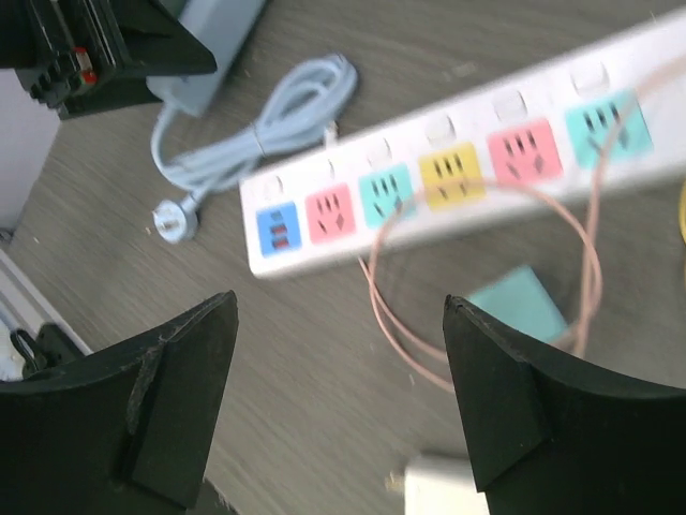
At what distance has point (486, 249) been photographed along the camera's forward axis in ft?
0.89

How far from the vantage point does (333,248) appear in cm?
28.2

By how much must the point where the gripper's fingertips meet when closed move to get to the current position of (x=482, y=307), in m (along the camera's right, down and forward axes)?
(0.082, 0.011, 0.092)

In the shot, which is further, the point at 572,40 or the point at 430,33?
the point at 430,33

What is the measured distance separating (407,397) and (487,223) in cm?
12.6

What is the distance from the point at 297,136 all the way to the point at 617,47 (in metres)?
0.21

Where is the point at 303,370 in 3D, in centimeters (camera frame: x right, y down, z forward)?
(-3.1, 8.6, 31.7)

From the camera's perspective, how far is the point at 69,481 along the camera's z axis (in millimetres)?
65

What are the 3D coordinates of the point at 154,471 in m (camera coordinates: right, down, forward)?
(-0.040, 0.046, 0.089)

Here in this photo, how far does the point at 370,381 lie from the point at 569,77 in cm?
22.4

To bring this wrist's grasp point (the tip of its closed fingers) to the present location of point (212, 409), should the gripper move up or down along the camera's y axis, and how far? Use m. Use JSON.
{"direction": "down", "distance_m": 0.028}

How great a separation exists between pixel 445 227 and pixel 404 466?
159 millimetres

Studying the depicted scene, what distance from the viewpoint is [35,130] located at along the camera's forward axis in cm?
53.6

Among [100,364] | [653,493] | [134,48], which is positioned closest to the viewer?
[653,493]

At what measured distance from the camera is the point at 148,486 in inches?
3.39

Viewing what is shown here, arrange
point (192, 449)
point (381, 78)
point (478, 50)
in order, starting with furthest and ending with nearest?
1. point (381, 78)
2. point (478, 50)
3. point (192, 449)

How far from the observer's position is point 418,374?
280mm

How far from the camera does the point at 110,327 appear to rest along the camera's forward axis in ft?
1.37

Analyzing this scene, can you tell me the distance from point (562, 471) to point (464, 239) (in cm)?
21.9

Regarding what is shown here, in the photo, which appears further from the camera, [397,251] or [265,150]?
[265,150]

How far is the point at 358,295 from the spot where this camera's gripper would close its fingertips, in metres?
0.16

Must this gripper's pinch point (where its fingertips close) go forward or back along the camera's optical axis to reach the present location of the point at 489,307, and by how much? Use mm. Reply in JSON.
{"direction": "forward", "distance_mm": 90}

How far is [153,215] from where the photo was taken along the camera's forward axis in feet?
1.34

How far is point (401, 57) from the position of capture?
312 mm

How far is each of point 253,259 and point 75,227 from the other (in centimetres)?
28.1

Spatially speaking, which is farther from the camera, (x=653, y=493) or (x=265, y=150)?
(x=265, y=150)

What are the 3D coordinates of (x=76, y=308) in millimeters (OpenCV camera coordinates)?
(-287, 55, 445)
